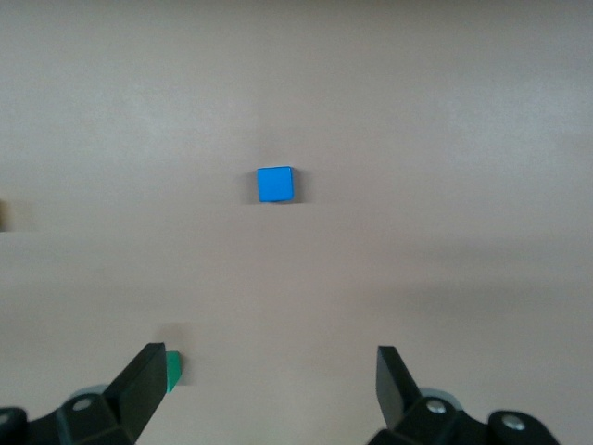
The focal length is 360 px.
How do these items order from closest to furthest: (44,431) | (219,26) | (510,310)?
1. (44,431)
2. (219,26)
3. (510,310)

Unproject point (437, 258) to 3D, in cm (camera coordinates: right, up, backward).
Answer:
(22.5, -5.5, -57.9)

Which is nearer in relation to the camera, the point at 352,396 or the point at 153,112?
the point at 153,112

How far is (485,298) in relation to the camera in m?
0.59

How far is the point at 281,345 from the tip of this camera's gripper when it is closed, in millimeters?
473

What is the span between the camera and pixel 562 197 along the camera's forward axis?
1.828 ft

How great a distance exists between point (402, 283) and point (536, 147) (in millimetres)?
294

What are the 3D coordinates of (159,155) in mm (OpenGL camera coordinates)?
(-222, 110, -571)

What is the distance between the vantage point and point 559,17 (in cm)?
51.7

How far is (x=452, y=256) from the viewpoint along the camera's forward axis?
1.897 feet

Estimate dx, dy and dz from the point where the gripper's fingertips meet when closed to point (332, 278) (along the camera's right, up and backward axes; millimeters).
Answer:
(66, -30, -427)

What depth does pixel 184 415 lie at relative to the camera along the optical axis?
0.64m

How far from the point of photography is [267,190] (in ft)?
1.73

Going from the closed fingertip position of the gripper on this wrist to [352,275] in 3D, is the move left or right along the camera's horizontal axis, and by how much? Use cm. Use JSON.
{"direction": "right", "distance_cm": 9.9}

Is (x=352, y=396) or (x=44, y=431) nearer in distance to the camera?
(x=44, y=431)

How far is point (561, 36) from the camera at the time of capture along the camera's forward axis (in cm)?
52.1

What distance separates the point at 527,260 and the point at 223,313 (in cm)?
50.7

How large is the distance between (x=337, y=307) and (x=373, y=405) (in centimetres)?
19.2

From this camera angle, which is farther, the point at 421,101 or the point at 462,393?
the point at 462,393

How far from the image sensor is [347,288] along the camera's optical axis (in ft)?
1.95

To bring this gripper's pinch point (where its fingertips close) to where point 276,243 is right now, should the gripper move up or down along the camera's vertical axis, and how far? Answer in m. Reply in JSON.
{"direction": "up", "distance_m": 0.028}

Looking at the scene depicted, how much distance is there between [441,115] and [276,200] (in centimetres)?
28.3

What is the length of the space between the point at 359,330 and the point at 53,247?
536mm

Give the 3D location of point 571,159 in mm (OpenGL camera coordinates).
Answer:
(420, 99, -548)

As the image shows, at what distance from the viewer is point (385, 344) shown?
60.5 cm

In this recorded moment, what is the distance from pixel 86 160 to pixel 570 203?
2.539ft

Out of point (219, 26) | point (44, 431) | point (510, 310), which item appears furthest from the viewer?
point (510, 310)
